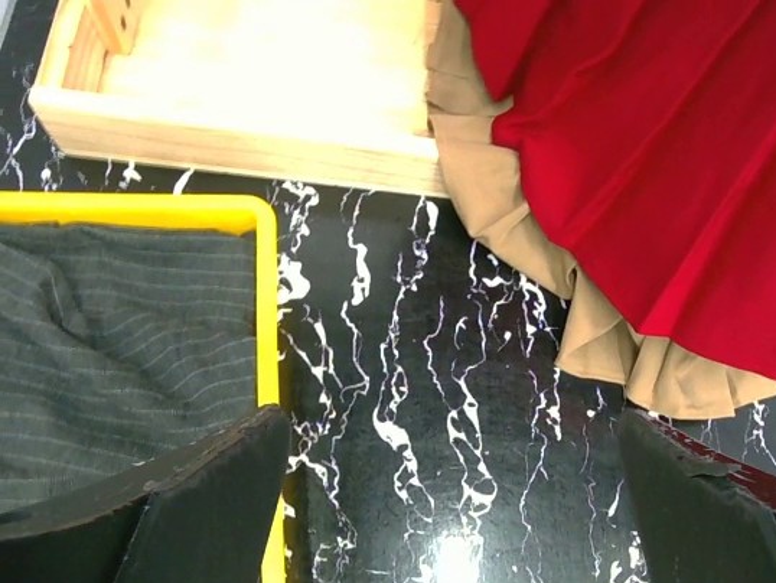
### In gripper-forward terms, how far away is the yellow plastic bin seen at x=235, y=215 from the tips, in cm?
22.8 cm.

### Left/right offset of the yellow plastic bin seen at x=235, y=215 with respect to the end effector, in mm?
Left by 152 mm.

